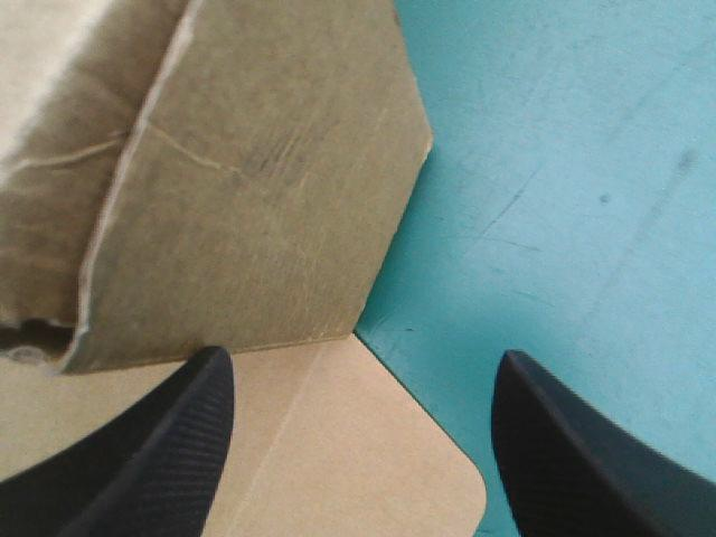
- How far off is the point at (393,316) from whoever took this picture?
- 265 millimeters
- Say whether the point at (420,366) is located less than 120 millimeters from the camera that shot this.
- no
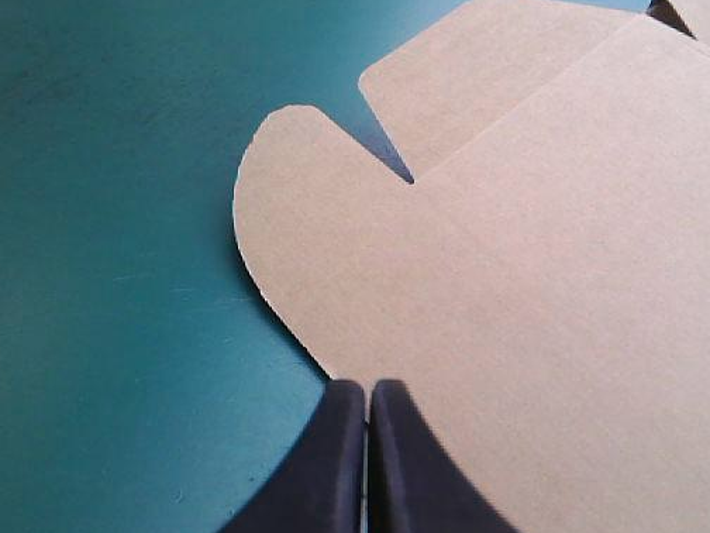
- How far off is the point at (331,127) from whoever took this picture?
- 387 millimeters
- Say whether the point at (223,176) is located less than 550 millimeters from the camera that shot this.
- yes
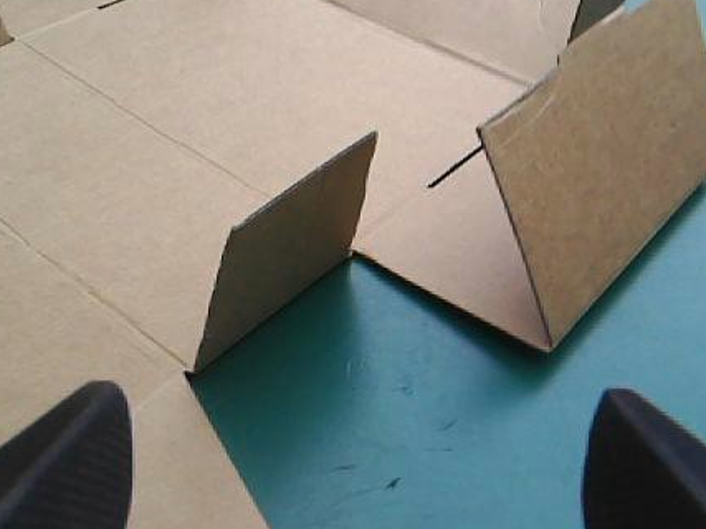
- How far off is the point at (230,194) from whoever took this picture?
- 404 millimeters
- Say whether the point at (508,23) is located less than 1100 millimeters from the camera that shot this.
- yes
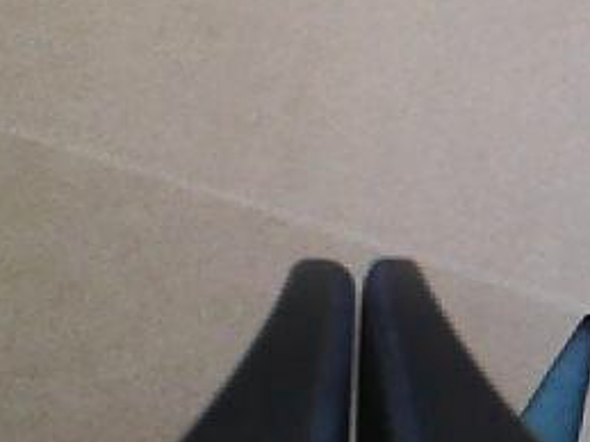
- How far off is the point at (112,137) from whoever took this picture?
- 280 millimeters
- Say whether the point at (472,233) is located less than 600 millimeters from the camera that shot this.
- yes
